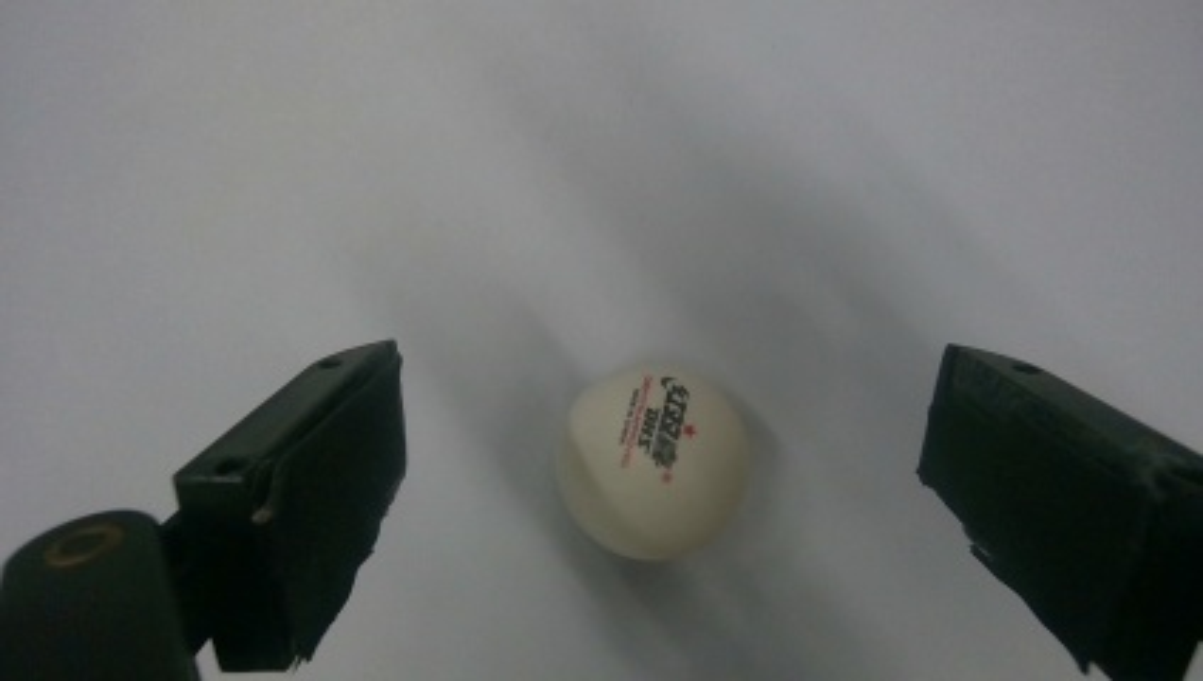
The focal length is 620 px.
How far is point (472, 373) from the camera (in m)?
0.153
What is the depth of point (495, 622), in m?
0.144
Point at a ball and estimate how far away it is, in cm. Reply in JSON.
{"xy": [653, 452], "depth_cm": 11.0}
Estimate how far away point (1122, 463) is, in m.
0.061
